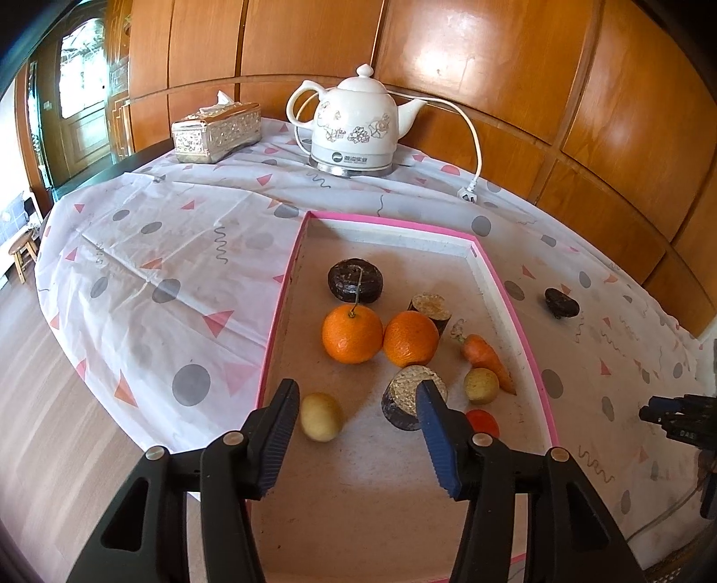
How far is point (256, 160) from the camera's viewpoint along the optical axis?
1.399ft

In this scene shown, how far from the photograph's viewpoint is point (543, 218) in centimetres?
43.1

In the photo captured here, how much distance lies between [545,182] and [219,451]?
2.017ft

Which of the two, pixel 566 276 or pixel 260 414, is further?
pixel 566 276

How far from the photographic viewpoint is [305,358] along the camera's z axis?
0.187 meters

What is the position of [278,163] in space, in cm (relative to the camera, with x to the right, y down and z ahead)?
(-13.8, -26.2, 42.3)

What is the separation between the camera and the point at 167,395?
0.506 feet

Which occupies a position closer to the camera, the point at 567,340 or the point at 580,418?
the point at 580,418

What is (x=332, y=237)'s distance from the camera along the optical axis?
0.281 meters

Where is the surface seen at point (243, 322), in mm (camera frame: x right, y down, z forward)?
(-88, 8, 201)

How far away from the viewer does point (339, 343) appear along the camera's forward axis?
169mm

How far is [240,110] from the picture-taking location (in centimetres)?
40.8

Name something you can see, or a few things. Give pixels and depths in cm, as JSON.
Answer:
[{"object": "white electric kettle", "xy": [356, 128], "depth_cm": 35.3}, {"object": "red fruit", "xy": [482, 422], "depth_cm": 14.9}, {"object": "dark round cake", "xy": [355, 279], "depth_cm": 21.3}, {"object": "carrot", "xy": [486, 357], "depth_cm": 18.9}, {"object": "silver tissue box", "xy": [218, 131], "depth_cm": 38.8}, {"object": "pink-rimmed tray", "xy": [470, 291], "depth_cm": 25.9}]

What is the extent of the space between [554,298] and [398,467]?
0.261 metres

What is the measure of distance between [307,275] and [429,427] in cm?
18.1

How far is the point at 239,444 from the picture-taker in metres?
0.069

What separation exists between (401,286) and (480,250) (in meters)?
0.102

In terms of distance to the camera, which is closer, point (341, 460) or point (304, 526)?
point (304, 526)
